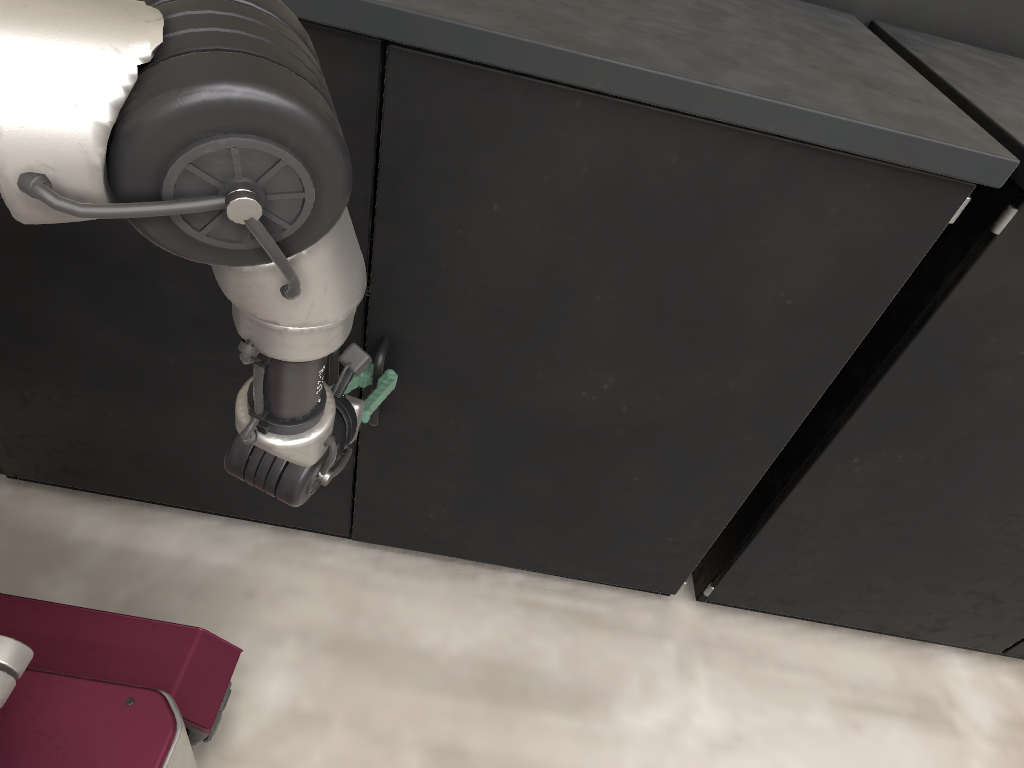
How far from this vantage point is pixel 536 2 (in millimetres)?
685

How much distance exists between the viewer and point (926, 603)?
1.175m

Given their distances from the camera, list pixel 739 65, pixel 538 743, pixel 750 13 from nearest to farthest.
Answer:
pixel 739 65, pixel 750 13, pixel 538 743

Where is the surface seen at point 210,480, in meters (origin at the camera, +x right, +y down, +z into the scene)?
(-0.493, 0.158, 1.086)

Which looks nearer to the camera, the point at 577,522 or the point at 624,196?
the point at 624,196

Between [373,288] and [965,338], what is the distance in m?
0.708

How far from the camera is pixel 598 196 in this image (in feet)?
2.290

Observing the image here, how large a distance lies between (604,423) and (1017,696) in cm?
102.9

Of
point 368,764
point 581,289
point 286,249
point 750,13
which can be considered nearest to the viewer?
point 286,249

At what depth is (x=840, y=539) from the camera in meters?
1.069

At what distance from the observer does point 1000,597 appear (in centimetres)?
114.5

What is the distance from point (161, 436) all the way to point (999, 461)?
1.221m

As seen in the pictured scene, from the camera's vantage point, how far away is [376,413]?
87.7 cm

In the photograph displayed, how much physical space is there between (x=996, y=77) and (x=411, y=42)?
80.5cm

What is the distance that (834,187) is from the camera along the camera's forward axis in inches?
26.58

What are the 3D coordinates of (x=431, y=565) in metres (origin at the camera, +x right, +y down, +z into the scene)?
(-0.145, 0.327, 1.195)

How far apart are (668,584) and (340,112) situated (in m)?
0.941

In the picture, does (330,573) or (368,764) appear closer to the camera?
(368,764)

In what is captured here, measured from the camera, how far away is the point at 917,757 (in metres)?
1.122

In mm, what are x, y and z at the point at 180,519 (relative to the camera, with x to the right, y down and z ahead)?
(-579, 237, 1160)

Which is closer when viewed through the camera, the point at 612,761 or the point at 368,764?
the point at 368,764

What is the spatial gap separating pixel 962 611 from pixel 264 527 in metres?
1.252

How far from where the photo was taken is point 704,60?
65.7 centimetres
